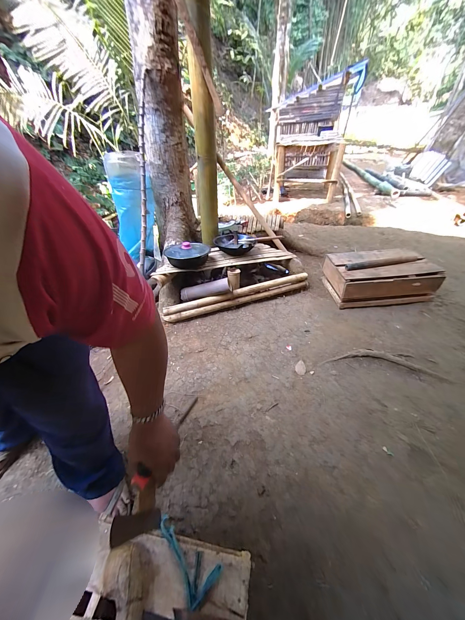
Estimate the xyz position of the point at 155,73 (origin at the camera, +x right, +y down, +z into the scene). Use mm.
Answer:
(-383, -1169, 1135)

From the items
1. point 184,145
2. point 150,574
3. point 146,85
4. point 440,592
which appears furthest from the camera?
point 184,145

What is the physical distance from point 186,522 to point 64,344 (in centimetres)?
61.0

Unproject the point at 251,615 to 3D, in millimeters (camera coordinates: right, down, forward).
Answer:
(45, 708, 531)

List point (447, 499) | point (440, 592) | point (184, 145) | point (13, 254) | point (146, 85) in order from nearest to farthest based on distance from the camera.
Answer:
1. point (13, 254)
2. point (440, 592)
3. point (447, 499)
4. point (146, 85)
5. point (184, 145)

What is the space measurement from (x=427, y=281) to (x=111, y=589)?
1.723 m

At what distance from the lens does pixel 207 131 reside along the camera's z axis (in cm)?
118.1

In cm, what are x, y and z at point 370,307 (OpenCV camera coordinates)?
(83.8, -1.6, 139.1)

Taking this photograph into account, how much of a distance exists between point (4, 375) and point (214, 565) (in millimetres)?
556

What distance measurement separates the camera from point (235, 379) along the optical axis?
1.031 m

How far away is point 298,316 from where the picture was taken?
53.09 inches

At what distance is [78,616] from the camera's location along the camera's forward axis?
16.80 inches

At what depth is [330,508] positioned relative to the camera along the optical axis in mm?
683

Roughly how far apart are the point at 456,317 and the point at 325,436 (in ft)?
3.654

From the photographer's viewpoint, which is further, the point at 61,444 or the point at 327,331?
the point at 327,331

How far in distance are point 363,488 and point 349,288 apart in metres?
0.925

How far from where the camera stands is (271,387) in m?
0.996

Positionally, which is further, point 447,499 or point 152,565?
point 447,499

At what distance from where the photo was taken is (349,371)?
1055 mm

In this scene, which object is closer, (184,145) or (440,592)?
(440,592)

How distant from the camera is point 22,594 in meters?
0.623

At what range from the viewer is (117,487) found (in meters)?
0.730

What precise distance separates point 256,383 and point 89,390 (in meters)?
0.664
